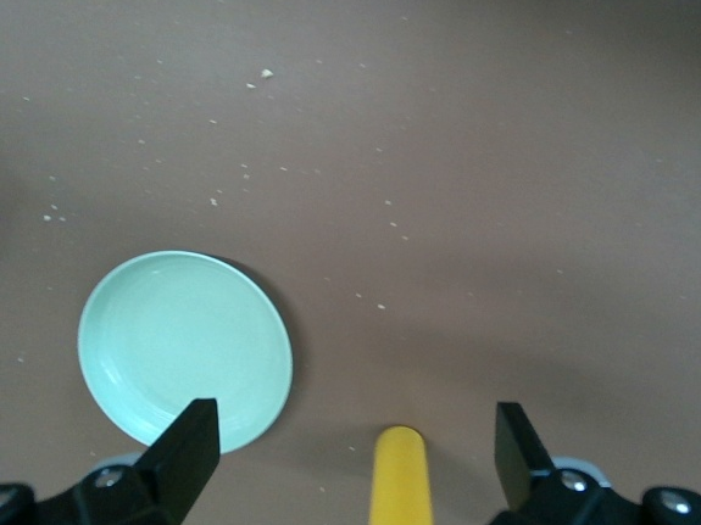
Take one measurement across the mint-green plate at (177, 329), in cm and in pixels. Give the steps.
True size ≈ 19.8 cm
Opposite edges: (79, 338), (291, 361)
Size in the image = √((291 − 79)² + (361 − 338)²) = 213 px
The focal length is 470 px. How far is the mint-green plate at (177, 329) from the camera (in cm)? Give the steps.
Depth = focal length × true size ÷ size in the image = 470 × 19.8 ÷ 213 = 43.7 cm
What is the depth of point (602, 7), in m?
0.382
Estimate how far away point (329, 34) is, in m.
0.396
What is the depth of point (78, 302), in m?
0.451
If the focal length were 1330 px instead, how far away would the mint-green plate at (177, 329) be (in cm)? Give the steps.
Depth = focal length × true size ÷ size in the image = 1330 × 19.8 ÷ 213 = 123.6 cm
